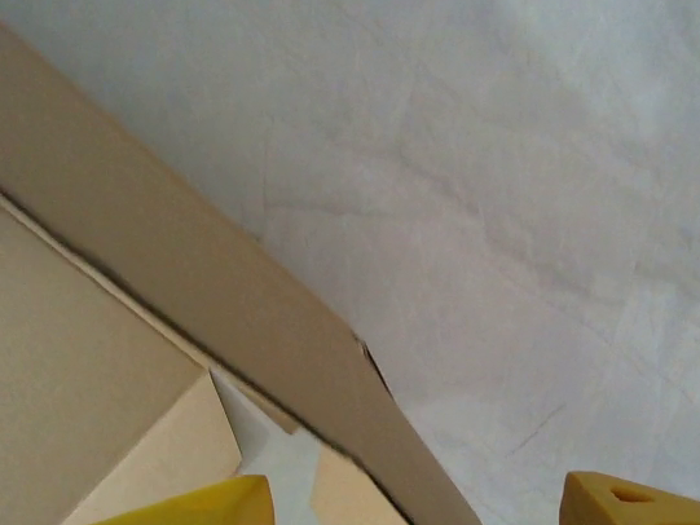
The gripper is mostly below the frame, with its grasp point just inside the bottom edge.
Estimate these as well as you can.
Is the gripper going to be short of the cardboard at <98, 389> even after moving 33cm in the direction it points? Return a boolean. false
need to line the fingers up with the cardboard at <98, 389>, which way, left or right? left
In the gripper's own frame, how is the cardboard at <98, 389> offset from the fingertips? 15.4cm to the left, 7.2cm down, 13.7cm forward
